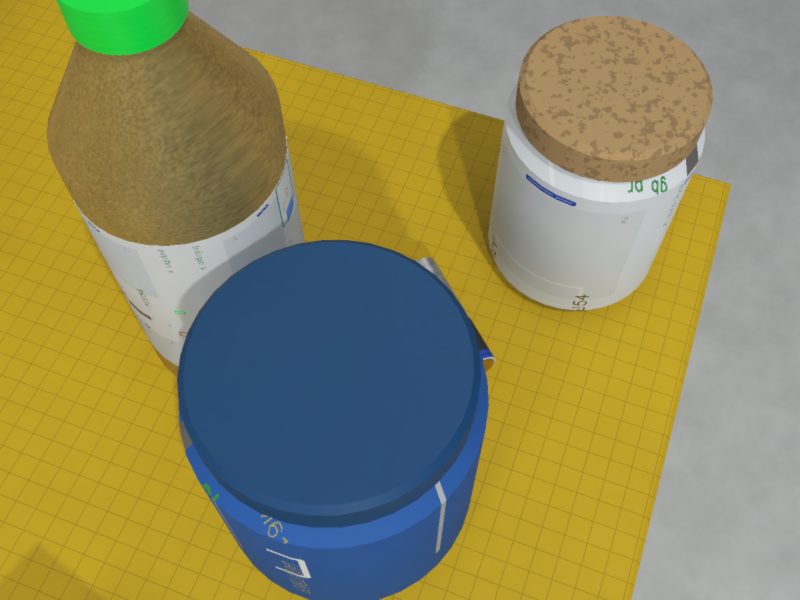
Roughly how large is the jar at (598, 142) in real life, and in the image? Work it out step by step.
Real span ≈ 10.9 cm
Edge pixels: (540, 301), (643, 22)
Span in pixels = √((643 − 540)² + (301 − 22)²) = 297 px
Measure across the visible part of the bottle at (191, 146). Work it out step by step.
Real span ≈ 6.4 cm
Edge pixels: (78, 208), (279, 99)
Span in pixels = √((279 − 78)² + (208 − 99)²) = 229 px
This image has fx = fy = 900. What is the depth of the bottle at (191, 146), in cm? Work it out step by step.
Distance from the camera = focal length × real span / span in pixels = 900 × 6.4 / 229 = 25.2 cm
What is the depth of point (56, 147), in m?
0.245
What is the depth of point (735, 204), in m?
1.247
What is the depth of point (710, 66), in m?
1.374
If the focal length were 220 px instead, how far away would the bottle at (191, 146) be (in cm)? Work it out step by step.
Distance from the camera = focal length × real span / span in pixels = 220 × 6.4 / 229 = 6.1 cm
